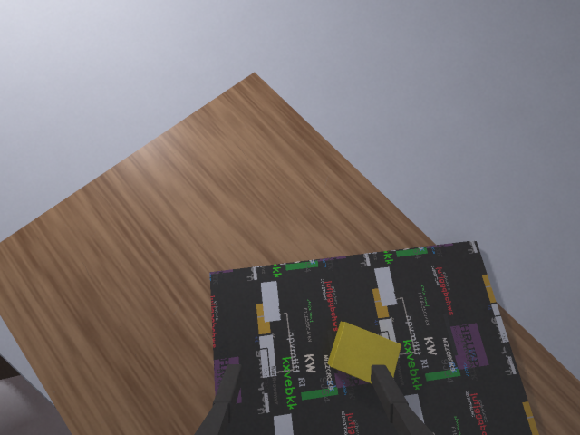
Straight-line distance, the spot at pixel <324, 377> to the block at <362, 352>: 0.038 m.
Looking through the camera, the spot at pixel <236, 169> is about 0.306 m away.
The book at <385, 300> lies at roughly 0.262 m from the camera.
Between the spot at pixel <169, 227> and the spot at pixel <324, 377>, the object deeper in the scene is the spot at pixel <169, 227>.
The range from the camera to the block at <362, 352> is 0.231 m.
